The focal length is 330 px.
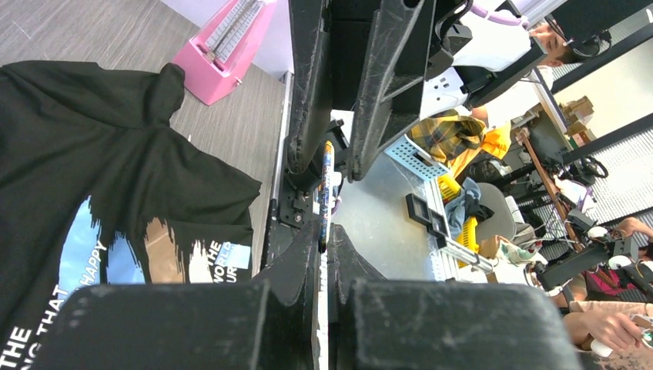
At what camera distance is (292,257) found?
0.099 metres

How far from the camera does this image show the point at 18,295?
0.993 feet

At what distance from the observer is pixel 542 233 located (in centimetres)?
313.2

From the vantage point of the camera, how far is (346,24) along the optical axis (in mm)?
176

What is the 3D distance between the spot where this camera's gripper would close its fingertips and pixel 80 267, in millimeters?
315

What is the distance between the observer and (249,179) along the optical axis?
0.501 m

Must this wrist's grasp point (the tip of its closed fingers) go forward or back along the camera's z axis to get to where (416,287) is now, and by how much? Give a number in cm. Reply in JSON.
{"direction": "back", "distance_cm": 11.5}

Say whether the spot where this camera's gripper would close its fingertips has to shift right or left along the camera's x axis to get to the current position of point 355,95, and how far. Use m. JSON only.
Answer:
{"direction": "right", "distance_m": 0.020}

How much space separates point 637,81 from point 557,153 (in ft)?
5.306

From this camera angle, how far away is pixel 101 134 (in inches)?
16.55

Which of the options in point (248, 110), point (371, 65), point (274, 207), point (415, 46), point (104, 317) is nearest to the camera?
point (104, 317)

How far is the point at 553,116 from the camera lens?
951 millimetres

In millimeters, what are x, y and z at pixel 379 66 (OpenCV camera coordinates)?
(22, -50, 139)

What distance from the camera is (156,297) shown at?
33mm

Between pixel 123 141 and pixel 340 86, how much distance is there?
1.185 ft

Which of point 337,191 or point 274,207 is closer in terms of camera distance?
point 274,207

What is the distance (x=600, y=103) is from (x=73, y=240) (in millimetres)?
4713

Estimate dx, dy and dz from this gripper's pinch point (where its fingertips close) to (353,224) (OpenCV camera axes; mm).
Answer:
(58, 61, 539)

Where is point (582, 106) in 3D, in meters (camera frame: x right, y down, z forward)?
(2.855, -0.884, 3.674)

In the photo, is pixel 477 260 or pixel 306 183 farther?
pixel 477 260

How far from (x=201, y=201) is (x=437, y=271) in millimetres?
602

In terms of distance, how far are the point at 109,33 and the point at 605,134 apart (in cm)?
450.3

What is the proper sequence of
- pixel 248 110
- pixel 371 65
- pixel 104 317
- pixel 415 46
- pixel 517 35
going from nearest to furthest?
1. pixel 104 317
2. pixel 371 65
3. pixel 415 46
4. pixel 517 35
5. pixel 248 110

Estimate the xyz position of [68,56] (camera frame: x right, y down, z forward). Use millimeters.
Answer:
(-352, -176, 447)

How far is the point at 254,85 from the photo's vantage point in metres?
0.690

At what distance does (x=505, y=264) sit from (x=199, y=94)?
97.9 centimetres

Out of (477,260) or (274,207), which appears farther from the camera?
(477,260)
